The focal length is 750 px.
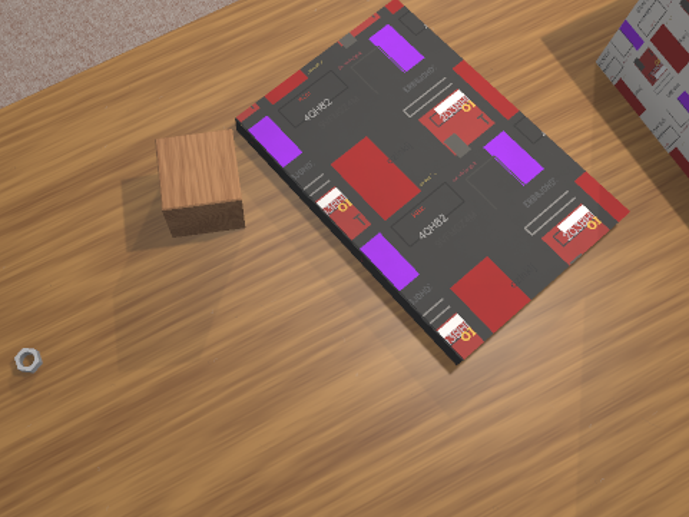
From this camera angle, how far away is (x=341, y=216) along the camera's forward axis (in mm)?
556

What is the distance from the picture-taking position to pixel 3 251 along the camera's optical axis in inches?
21.52

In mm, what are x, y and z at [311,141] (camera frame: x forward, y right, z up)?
(574, -26, 90)

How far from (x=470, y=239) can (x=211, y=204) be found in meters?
0.19

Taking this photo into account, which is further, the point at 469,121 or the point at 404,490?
the point at 469,121

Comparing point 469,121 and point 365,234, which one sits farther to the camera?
point 469,121

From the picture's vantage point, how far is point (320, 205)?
55.8cm

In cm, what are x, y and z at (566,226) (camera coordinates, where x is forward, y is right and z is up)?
(56.7, 16.0, 2.3)

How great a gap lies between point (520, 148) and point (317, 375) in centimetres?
23.2

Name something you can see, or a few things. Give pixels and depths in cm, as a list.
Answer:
- book [429,176]: 57.2 cm
- block [199,184]: 51.6 cm

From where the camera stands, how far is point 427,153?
1.897ft

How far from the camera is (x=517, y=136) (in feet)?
1.93

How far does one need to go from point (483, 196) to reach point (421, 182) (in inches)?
1.82

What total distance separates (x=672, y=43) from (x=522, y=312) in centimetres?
21.6

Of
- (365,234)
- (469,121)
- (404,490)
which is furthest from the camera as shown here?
(469,121)

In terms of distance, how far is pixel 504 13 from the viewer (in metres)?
0.65

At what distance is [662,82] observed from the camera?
22.98 inches

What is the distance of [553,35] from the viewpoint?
64.5cm
